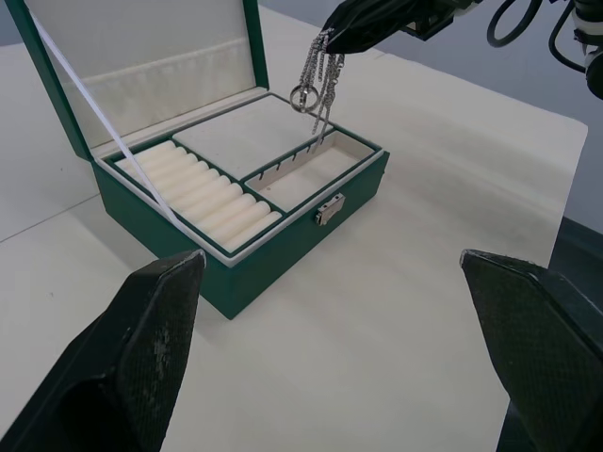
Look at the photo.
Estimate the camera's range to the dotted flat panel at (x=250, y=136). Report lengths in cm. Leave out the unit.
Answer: 36.4
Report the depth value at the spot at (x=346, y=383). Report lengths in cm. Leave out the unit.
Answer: 25.4
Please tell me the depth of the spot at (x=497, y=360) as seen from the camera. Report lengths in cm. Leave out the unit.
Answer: 8.7
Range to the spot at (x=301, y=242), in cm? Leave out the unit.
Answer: 31.0
